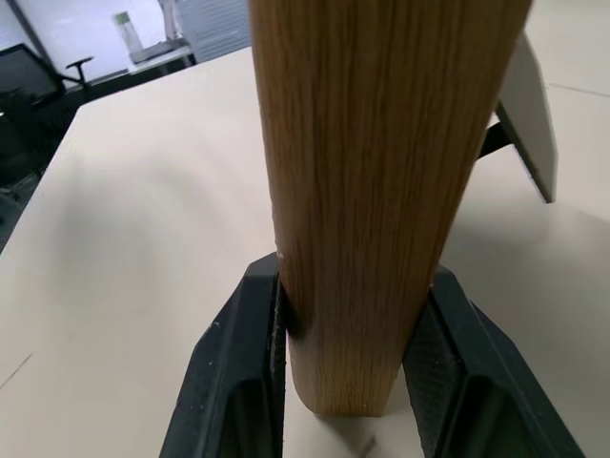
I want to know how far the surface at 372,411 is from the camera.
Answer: 106 millimeters
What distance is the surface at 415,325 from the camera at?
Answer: 73 millimeters
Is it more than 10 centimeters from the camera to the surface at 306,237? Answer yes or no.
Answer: no
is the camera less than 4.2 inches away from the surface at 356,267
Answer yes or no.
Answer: yes
